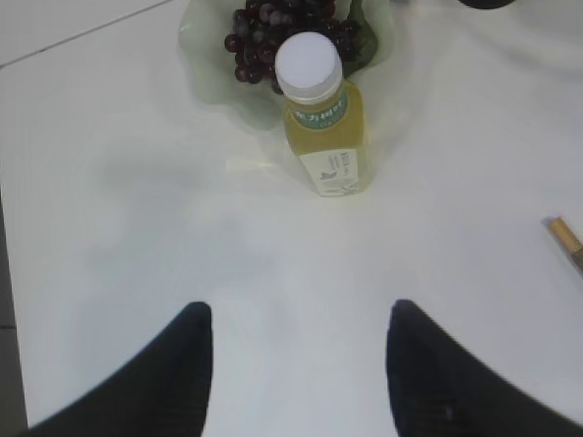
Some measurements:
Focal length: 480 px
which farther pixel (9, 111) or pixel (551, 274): Pixel (9, 111)
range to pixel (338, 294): 0.458 m
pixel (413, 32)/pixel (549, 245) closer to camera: Pixel (549, 245)
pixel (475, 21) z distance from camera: 0.494 m
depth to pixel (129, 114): 0.551 m
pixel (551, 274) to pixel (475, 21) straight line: 0.263 m
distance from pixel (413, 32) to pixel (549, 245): 0.251 m
